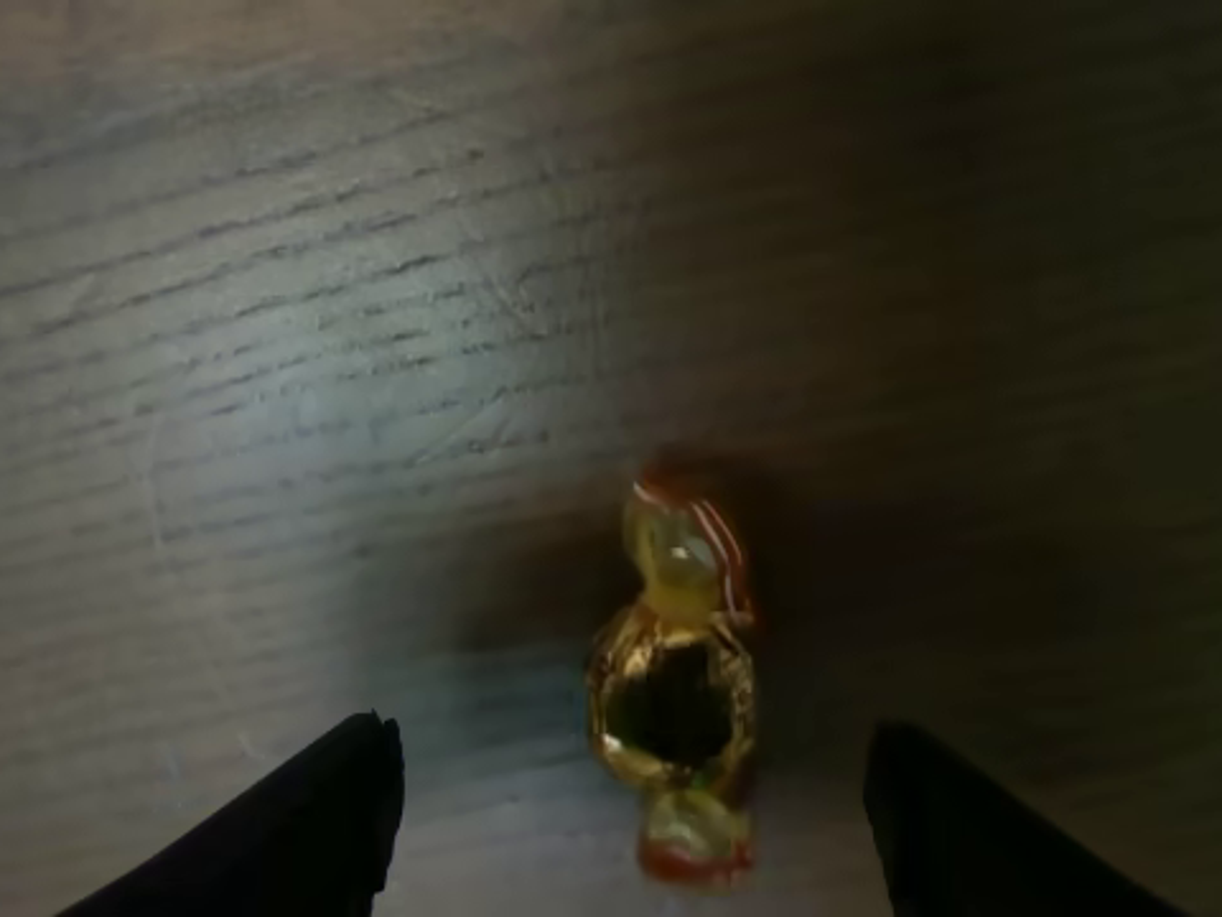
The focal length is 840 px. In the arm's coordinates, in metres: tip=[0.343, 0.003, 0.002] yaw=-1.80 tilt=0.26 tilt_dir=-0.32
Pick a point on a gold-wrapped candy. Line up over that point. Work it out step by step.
Gold-wrapped candy: pixel (668, 671)
Where the gripper would land: (647, 719)
Gap right in the picture ≈ 0.003 m
Gap up in the picture ≈ 0.006 m
Picture right, in the arm's axes = (cos(yaw), sin(yaw)) = (cos(-1.80), sin(-1.80)) = (-0.227, -0.974)
Picture up, in the arm's axes = (-sin(yaw), cos(yaw)) = (0.974, -0.227)
Move = gap right · picture right + gap up · picture up = 0.003 · (-0.227, -0.974) + 0.006 · (0.974, -0.227) = (0.005, -0.004) m
Goal = tip + move = (0.343, 0.003) + (0.005, -0.004) = (0.348, -0.001) m
Distance to move = √(0.005² + (-0.004)²) = 0.006 m
Lined up to begin with (within 0.02 m)? 0.006 < 0.02, so yes
